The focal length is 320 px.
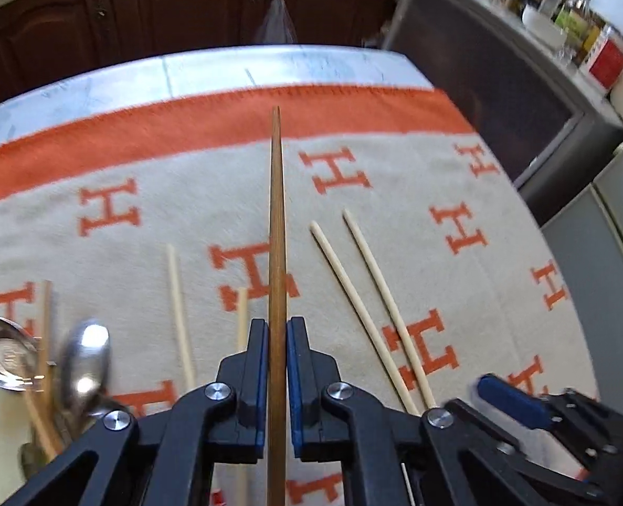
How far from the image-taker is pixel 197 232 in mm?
203

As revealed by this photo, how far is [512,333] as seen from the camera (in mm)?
220

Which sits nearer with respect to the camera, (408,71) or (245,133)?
(245,133)

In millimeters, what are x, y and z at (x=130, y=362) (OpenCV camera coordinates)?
(-102, 64, 157)

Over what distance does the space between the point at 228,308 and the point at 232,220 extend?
62mm

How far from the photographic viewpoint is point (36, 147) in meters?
0.205

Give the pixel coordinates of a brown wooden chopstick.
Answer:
[275, 218]

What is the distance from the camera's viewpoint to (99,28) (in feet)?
1.577

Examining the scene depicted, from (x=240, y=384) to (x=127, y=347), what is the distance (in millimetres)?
116

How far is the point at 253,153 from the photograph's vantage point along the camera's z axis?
0.244 metres

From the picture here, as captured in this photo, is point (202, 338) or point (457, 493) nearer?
point (457, 493)

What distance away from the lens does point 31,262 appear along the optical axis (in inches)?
6.43

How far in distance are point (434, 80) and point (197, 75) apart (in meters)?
0.637

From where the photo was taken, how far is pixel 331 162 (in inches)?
10.08

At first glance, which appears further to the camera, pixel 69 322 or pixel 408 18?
pixel 408 18

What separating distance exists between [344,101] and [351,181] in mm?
108

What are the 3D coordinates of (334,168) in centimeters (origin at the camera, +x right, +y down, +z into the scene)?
(1.9, -6.8, 25.4)

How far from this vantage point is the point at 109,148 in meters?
0.220

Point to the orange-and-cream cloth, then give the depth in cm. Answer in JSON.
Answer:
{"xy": [378, 218], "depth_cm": 24.0}
